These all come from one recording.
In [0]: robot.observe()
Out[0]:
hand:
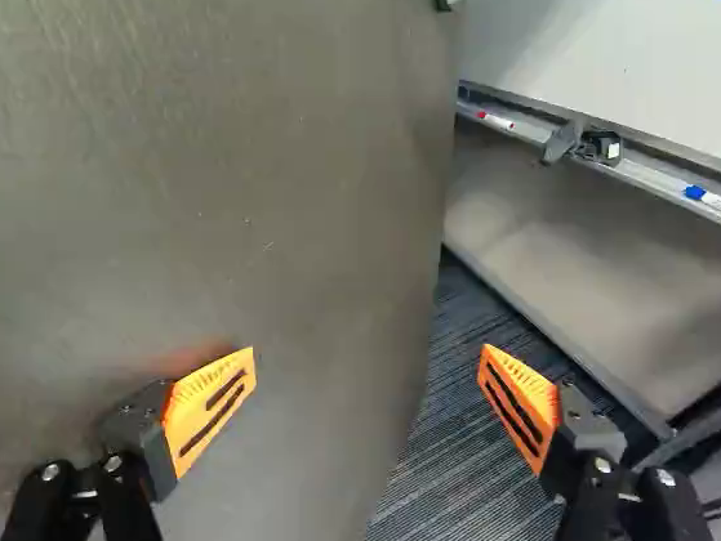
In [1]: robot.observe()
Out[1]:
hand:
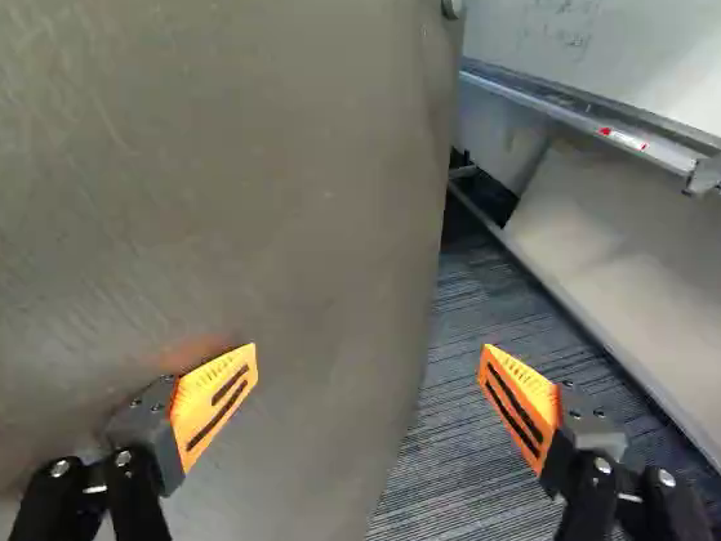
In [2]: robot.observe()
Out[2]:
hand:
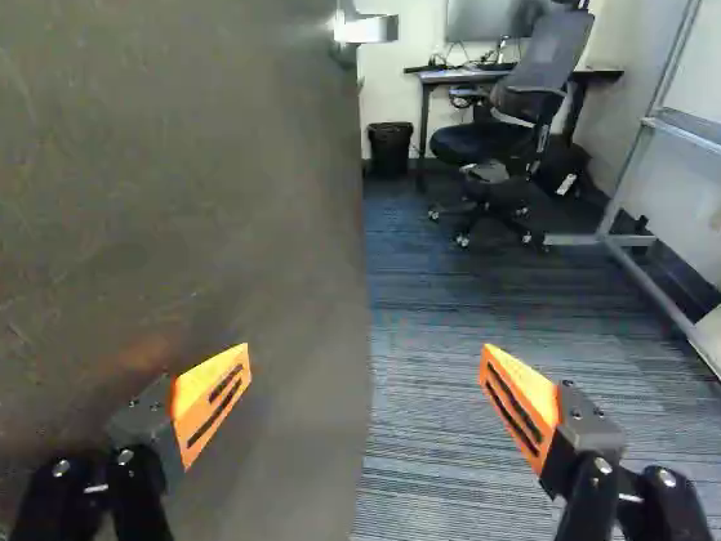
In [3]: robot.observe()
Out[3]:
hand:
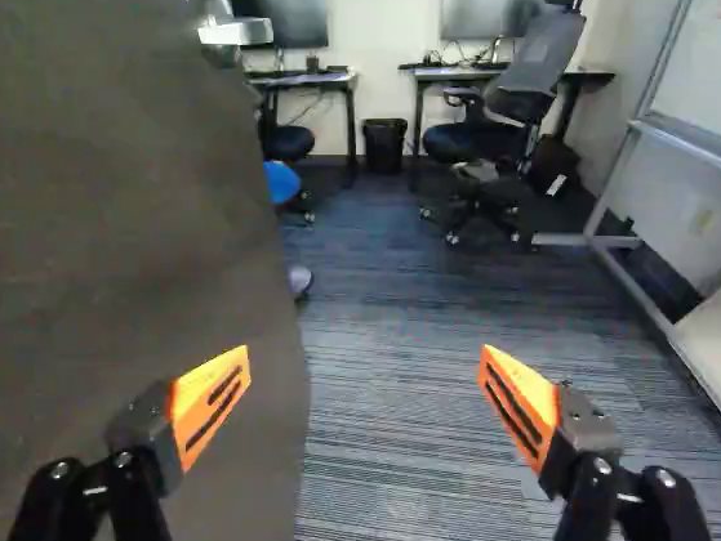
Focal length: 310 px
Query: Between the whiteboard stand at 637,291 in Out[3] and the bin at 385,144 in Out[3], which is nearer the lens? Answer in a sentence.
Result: Between the bin at 385,144 in Out[3] and the whiteboard stand at 637,291 in Out[3], the lens is nearest to the whiteboard stand.
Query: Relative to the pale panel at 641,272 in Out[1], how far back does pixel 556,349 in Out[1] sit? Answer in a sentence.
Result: The offset in depth of pixel 556,349 in Out[1] relative to the pale panel at 641,272 in Out[1] is 15.1 cm.
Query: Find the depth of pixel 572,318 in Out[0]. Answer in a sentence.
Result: Along the camera's viewing axis, pixel 572,318 in Out[0] is 100.6 cm out.
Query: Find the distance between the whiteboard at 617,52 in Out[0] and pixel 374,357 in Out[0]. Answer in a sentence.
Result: The distance separating the whiteboard at 617,52 in Out[0] and pixel 374,357 in Out[0] is roughly 73.1 cm.
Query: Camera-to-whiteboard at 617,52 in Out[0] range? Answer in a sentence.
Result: The whiteboard at 617,52 in Out[0] has a depth from the camera of 58.7 cm.
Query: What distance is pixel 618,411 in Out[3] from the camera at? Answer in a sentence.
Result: The range from the camera to pixel 618,411 in Out[3] is 98.0 cm.
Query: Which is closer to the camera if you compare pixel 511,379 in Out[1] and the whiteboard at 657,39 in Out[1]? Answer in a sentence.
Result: Looking at pixel 511,379 in Out[1] and the whiteboard at 657,39 in Out[1], the camera sits closer to pixel 511,379 in Out[1].
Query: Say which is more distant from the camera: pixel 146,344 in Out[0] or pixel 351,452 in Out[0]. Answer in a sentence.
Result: Given pixel 146,344 in Out[0] and pixel 351,452 in Out[0], the farther one from the lens is pixel 351,452 in Out[0].
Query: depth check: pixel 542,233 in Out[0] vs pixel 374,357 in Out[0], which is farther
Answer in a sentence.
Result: Measured from the camera, the farther of pixel 542,233 in Out[0] and pixel 374,357 in Out[0] is pixel 542,233 in Out[0].
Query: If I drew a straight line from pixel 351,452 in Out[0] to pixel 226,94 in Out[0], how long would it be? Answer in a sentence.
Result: The vector from pixel 351,452 in Out[0] to pixel 226,94 in Out[0] has a length of 45.5 cm.
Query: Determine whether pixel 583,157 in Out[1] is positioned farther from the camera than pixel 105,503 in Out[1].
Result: yes
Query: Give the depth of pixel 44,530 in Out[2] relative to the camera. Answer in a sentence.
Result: The camera sees pixel 44,530 in Out[2] at a depth of 7.7 cm.
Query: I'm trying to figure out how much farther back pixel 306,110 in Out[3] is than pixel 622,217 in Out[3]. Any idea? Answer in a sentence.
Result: The extra depth of pixel 306,110 in Out[3] over pixel 622,217 in Out[3] is 96.8 cm.
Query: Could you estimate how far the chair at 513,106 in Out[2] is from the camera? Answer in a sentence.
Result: The image puts the chair at 513,106 in Out[2] at a depth of 157.7 cm.
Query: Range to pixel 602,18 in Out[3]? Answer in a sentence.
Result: In camera coordinates, pixel 602,18 in Out[3] has a depth of 204.0 cm.
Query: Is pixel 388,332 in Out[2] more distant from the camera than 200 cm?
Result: no
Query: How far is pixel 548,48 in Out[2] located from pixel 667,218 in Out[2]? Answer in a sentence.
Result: The distance of pixel 548,48 in Out[2] from pixel 667,218 in Out[2] is about 102.1 cm.
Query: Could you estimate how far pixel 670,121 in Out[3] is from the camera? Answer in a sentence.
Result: Along the camera's viewing axis, pixel 670,121 in Out[3] is 114.8 cm out.
